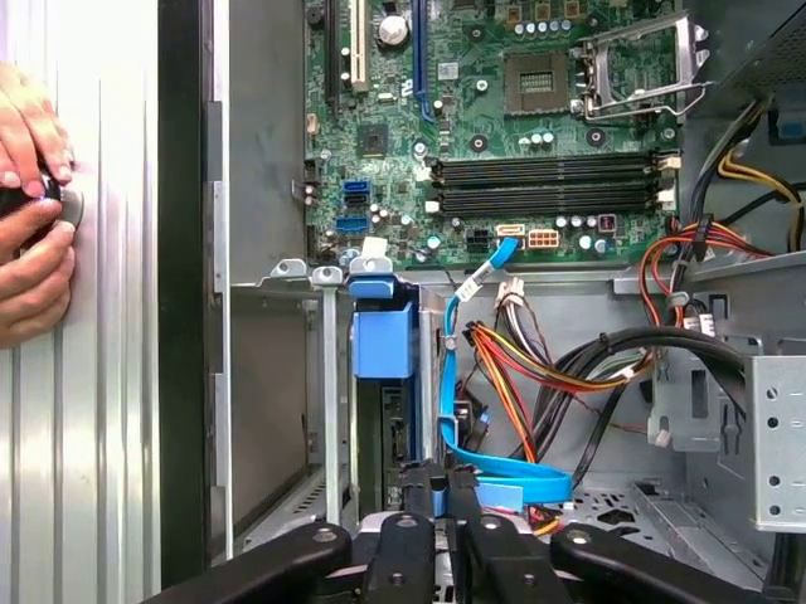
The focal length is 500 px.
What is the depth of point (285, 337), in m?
0.317
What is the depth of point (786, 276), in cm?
20.3
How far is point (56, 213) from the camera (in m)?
0.370
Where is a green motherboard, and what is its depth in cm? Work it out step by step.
Location: (448, 157)
Opposite edges: (306, 134), (678, 134)
Size in pixels = 678 - 306 = 372 px
Physical size ≈ 24.2 cm
Depth = focal length * physical size / size in pixels = 500 * 24.2 / 372 = 32.5 cm
